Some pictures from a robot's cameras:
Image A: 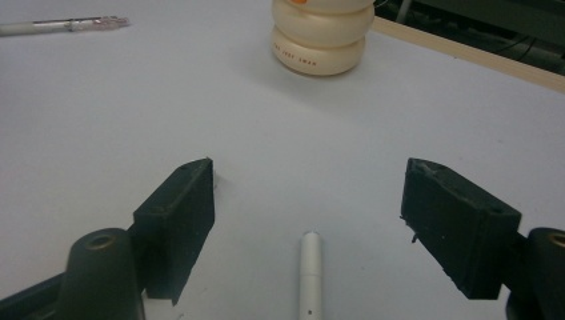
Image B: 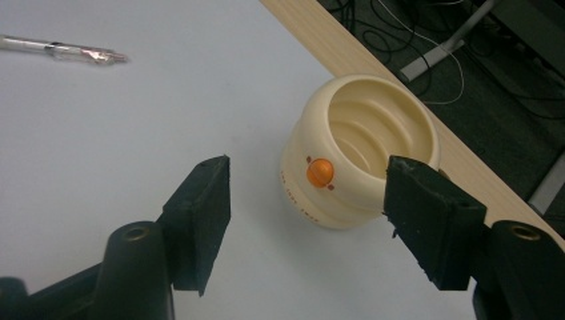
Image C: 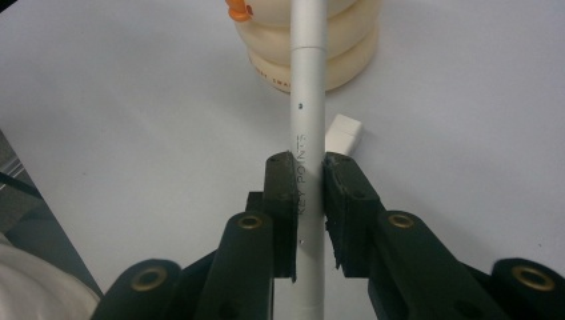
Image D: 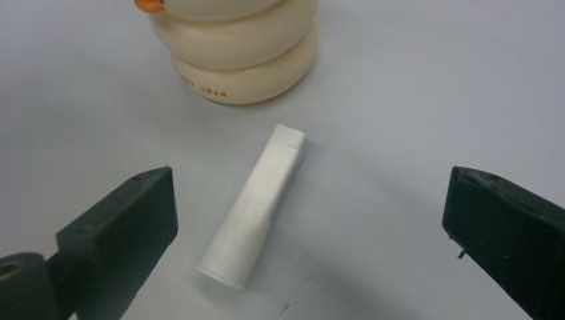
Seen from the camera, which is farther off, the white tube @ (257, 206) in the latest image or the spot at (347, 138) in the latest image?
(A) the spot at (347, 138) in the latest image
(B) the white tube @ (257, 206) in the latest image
(A) the spot at (347, 138) in the latest image
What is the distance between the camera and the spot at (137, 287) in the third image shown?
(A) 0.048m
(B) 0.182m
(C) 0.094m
(A) 0.048m
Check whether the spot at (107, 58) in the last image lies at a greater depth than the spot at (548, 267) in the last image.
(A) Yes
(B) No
(A) Yes
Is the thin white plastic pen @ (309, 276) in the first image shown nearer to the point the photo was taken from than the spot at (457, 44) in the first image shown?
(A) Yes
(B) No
(A) Yes
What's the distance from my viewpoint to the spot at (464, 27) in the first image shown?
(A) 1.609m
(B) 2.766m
(A) 1.609m
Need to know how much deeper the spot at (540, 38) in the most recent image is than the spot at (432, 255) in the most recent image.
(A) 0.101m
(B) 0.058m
(B) 0.058m
